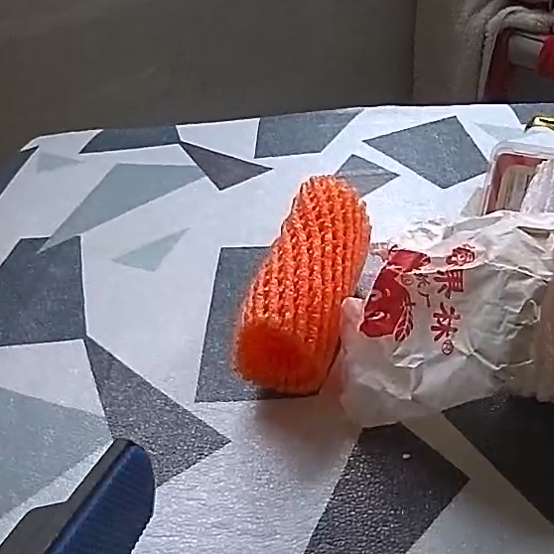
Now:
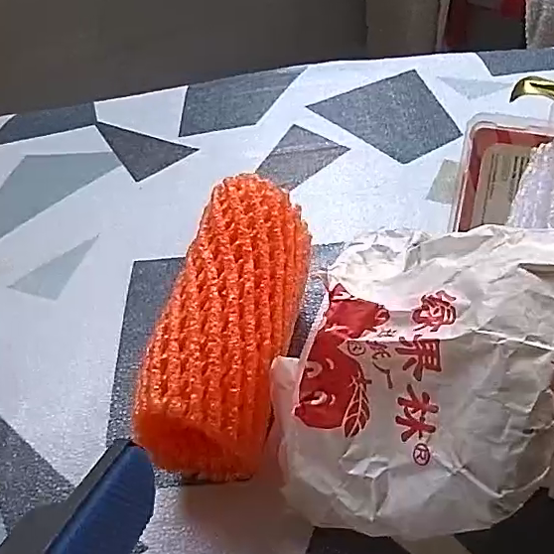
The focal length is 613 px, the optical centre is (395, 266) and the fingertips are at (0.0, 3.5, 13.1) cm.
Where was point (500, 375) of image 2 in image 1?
[501, 289]
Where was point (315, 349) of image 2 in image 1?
[377, 283]
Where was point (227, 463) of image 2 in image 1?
[303, 374]
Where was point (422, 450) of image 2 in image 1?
[448, 344]
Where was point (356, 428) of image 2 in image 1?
[403, 336]
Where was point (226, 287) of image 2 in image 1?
[312, 248]
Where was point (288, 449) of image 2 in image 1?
[350, 363]
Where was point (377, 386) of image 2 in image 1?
[419, 306]
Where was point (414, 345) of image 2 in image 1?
[446, 274]
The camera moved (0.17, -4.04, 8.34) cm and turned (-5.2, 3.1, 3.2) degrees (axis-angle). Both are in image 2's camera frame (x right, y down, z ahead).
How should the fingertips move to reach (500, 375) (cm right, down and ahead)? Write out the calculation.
Same point in image 1: (501, 289)
Lens distortion: small
Without the rotation = (501, 289) rotated by (5.2, -3.1, -3.2) degrees = (467, 228)
Parallax in y = 228 - 375 = -147 px
Pixels from centre = 228 - 266 = -38 px
Depth = (focal length · move down - pixels from centre · move ahead) / parallax = (613 · (-4.04) - (-38) · 8.34) / (-147) = (-2476.52 - (-316.92)) / (-147) = -2159.6 / (-147) = 14.7 cm
Right of the camera = (x - centre x) · depth / focal length = (500 - 395) · 14.7 / 613 = 2.5 cm
Down from the camera = (y - centre y) · depth / focal length = (375 - 266) · 14.7 / 613 = 2.6 cm
From the fingertips = (right, down, depth) - fingertips = (2.5, 2.6, 14.7) - (0.0, 3.5, 13.1) = (2.5, -0.9, 1.6) cm
Between the fingers? no
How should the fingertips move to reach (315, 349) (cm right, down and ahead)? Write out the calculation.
Same point in image 1: (377, 283)
Lens distortion: small
Without the rotation = (377, 283) rotated by (5.2, -3.1, -3.2) degrees = (343, 229)
Parallax in y = 229 - 349 = -120 px
Pixels from centre = 229 - 266 = -37 px
Depth = (focal length · move down - pixels from centre · move ahead) / parallax = (613 · (-4.04) - (-37) · 8.34) / (-120) = (-2476.52 - (-308.58)) / (-120) = -2167.94 / (-120) = 18.1 cm
Right of the camera = (x - centre x) · depth / focal length = (315 - 395) · 18.1 / 613 = -2.4 cm
Down from the camera = (y - centre y) · depth / focal length = (349 - 266) · 18.1 / 613 = 2.5 cm
From the fingertips = (right, down, depth) - fingertips = (-2.4, 2.5, 18.1) - (0.0, 3.5, 13.1) = (-2.4, -1.0, 5.0) cm
Between the fingers? no
